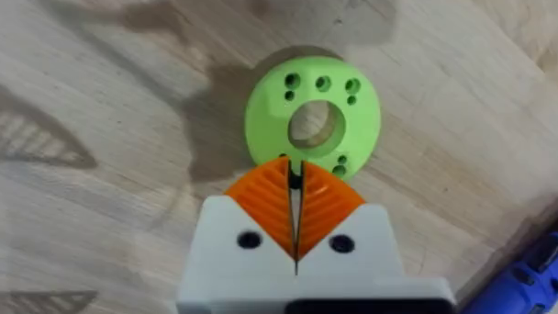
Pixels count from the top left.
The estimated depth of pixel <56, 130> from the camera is 0.20 m.
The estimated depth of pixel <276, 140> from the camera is 0.20 m.
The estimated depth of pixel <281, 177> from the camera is 0.18 m.
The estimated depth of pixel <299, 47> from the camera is 0.21 m.
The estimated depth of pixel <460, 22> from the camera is 0.23 m.
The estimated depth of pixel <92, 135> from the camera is 0.21 m.
